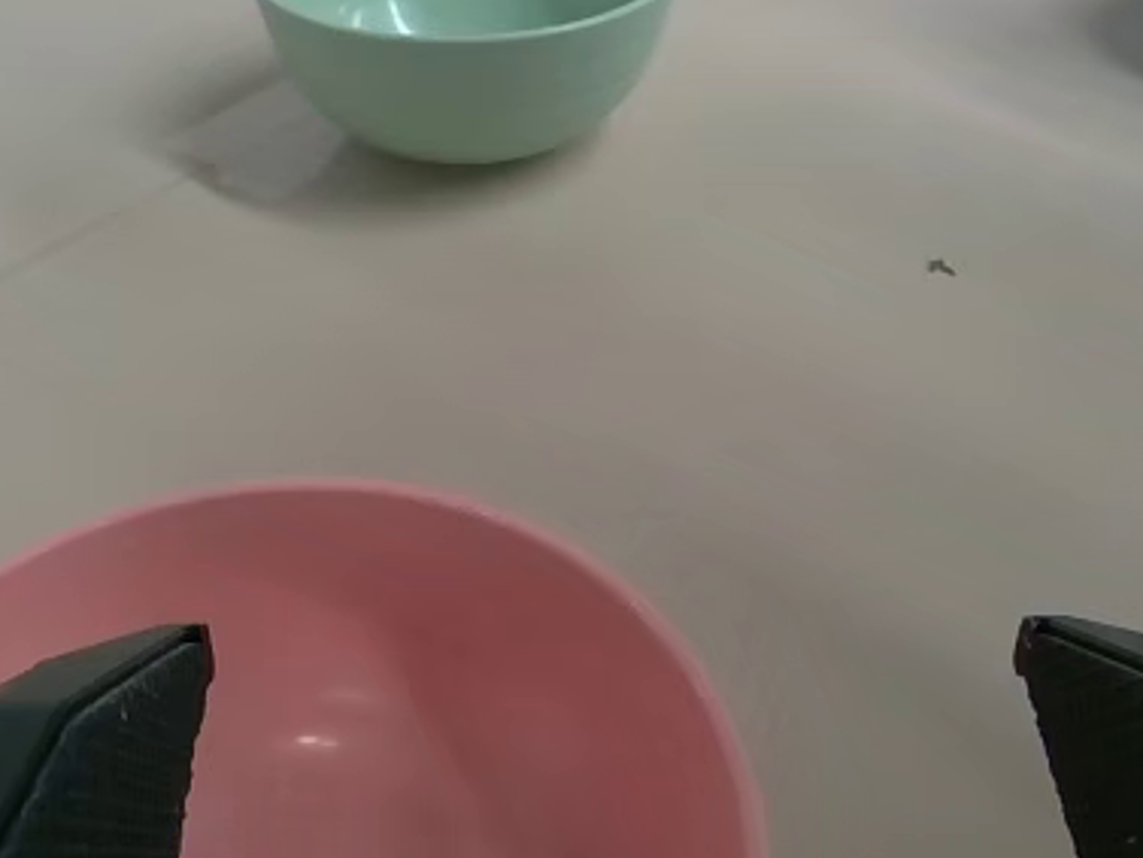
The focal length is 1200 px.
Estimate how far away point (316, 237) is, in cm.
34.1
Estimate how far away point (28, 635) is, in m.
0.191
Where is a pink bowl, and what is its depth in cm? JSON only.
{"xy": [328, 856], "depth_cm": 20.7}
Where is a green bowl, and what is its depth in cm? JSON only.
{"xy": [468, 10], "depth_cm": 39.1}
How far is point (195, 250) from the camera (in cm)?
34.0
